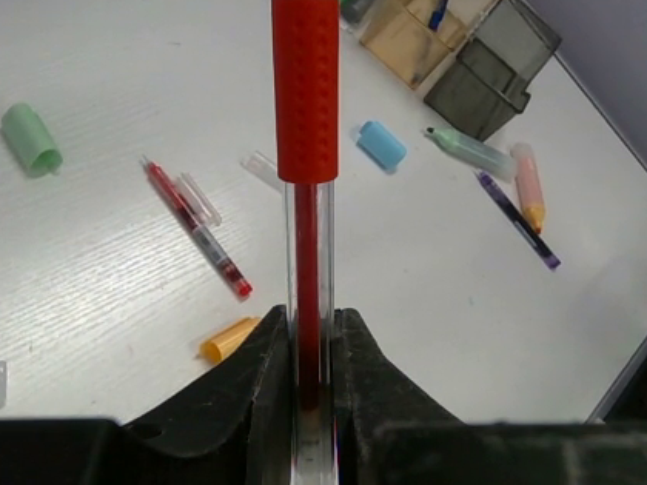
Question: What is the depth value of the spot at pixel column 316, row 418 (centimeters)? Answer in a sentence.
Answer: From where the picture was taken, the spot at pixel column 316, row 418 is about 12.0 cm away.

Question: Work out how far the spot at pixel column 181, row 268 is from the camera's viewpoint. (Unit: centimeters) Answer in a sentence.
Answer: The camera sees the spot at pixel column 181, row 268 at a depth of 40.3 cm.

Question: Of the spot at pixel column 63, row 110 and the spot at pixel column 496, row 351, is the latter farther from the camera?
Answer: yes

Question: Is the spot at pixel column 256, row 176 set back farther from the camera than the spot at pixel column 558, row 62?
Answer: no

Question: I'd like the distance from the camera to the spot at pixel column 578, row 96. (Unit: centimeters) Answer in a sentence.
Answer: The camera's distance to the spot at pixel column 578, row 96 comes out to 72.5 cm.

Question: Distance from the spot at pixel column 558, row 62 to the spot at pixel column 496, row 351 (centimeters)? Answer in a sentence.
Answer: The vector from the spot at pixel column 496, row 351 to the spot at pixel column 558, row 62 has a length of 43.1 cm.

